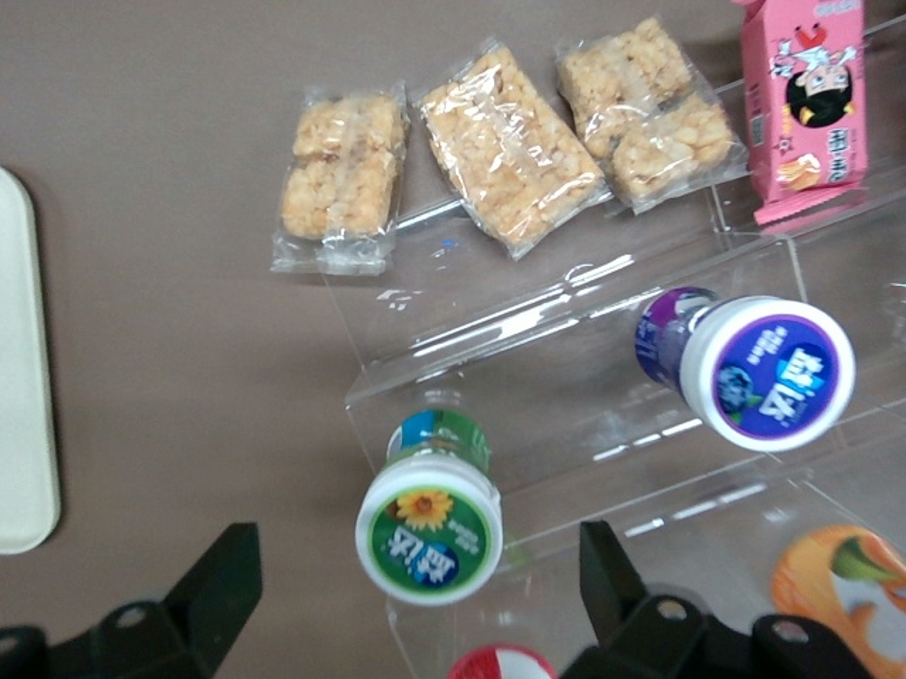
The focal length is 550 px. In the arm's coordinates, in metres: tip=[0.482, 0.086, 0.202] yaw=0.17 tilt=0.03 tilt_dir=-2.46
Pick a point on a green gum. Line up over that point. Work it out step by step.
Green gum: at (429, 526)
Where the gripper would land: (437, 466)
Offset right in the picture: about -0.003 m
Offset up in the picture: about -0.021 m
Picture right, in the arm's axes = (cos(yaw), sin(yaw)) = (cos(0.17), sin(0.17)) = (0.986, 0.169)
Picture up, in the arm's axes = (-sin(yaw), cos(yaw)) = (-0.169, 0.986)
Move = offset right * picture right + offset up * picture up = -0.003 * (0.986, 0.169) + (-0.021) * (-0.169, 0.986) = (0.001, -0.021) m
New position = tip + move = (0.482, 0.086) + (0.001, -0.021) = (0.483, 0.065) m
Distance to move = sqrt(0.001^2 + (-0.021)^2) = 0.021 m
Lined up already (within 0.02 m)? 0.021 >= 0.02, so no
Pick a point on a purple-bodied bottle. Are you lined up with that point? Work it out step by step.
Purple-bodied bottle: at (750, 367)
Where the gripper would land: (437, 466)
Offset right in the picture: about 0.110 m
Offset up in the picture: about 0.036 m
Picture right, in the arm's axes = (cos(yaw), sin(yaw)) = (cos(0.17), sin(0.17)) = (0.986, 0.169)
Picture up, in the arm's axes = (-sin(yaw), cos(yaw)) = (-0.169, 0.986)
Move = offset right * picture right + offset up * picture up = 0.110 * (0.986, 0.169) + 0.036 * (-0.169, 0.986) = (0.102, 0.054) m
New position = tip + move = (0.482, 0.086) + (0.102, 0.054) = (0.584, 0.140) m
Distance to move = sqrt(0.102^2 + 0.054^2) = 0.115 m
Lined up (within 0.02 m)? 0.115 >= 0.02, so no
